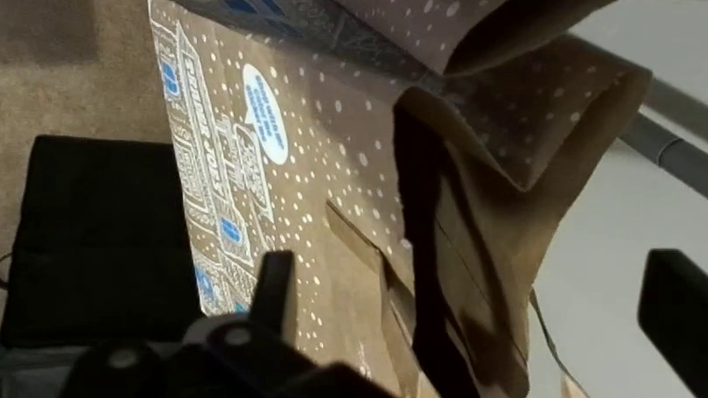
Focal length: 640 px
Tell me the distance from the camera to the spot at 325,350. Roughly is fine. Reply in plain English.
It's 15 inches away.
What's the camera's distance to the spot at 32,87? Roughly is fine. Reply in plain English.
Looks like 60 inches.
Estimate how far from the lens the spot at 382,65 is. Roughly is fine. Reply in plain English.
It's roughly 10 inches from the lens.
